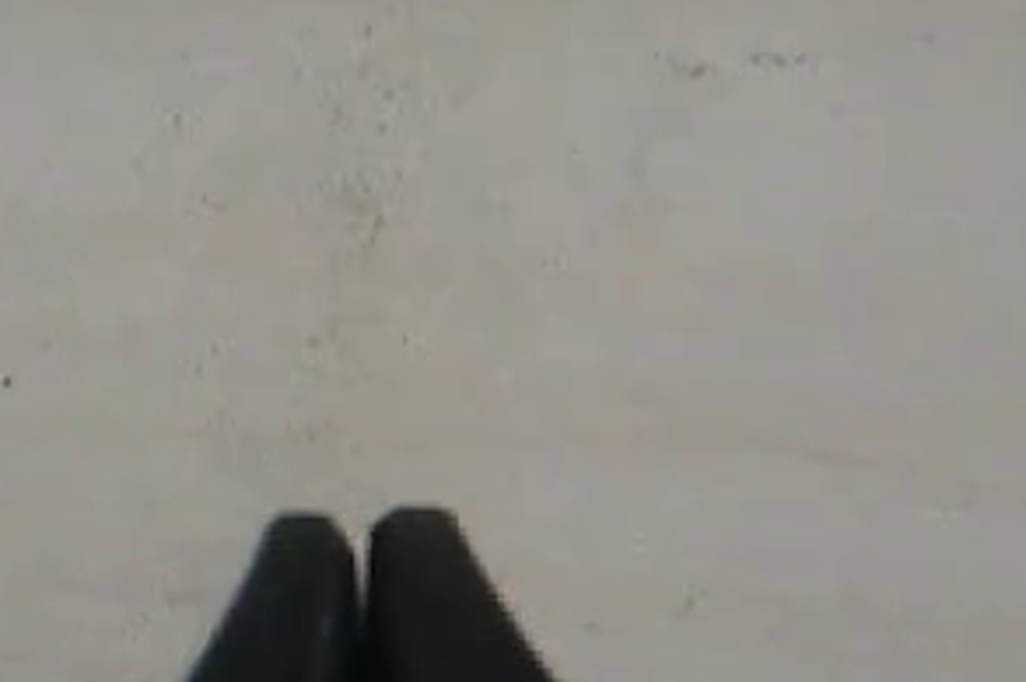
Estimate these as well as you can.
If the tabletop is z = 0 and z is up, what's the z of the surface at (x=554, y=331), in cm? Its height is 0.0 centimeters.
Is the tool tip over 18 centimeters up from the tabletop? No.
